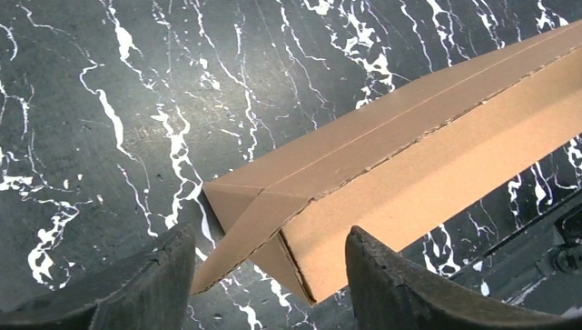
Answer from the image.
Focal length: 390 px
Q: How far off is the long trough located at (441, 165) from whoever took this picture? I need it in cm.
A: 21.3
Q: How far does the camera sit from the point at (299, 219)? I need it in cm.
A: 18.3
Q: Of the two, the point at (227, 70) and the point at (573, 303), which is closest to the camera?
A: point at (227, 70)
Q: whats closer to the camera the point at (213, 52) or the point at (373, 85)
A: point at (213, 52)
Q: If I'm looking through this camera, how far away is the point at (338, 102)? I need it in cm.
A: 39.5
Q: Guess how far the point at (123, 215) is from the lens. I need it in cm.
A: 32.2
